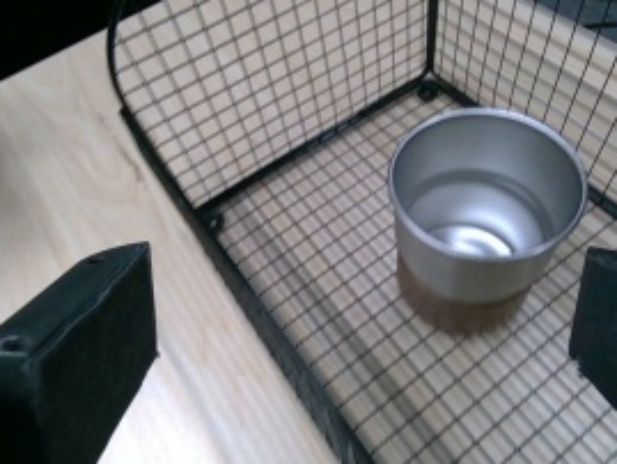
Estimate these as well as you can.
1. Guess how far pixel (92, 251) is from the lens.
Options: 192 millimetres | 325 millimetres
325 millimetres
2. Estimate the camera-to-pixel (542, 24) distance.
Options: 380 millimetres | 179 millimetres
380 millimetres
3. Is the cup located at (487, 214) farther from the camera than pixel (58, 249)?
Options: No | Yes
No
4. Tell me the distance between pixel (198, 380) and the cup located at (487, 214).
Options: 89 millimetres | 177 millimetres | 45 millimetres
177 millimetres
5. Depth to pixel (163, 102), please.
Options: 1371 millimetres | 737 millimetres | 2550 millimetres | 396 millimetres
396 millimetres
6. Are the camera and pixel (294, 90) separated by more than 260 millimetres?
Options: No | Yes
Yes
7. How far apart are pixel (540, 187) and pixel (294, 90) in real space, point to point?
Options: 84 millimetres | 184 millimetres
184 millimetres
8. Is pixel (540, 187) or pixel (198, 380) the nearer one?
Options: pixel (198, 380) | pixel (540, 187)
pixel (540, 187)
